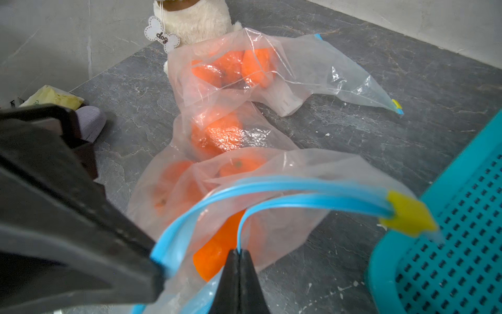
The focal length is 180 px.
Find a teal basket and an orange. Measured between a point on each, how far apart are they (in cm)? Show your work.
Teal basket: at (422, 277), depth ≈ 18.5 cm
Orange: at (257, 60), depth ≈ 29.2 cm
Gap across the image ≈ 31.5 cm
Depth gap = 29.2 − 18.5 = 10.7 cm
Straight-line distance = √(gap across the image² + depth gap²) = √(31.5² + 10.7²) = 33.3 cm
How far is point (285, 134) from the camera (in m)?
0.28
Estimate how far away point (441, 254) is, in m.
0.19
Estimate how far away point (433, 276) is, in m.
0.19
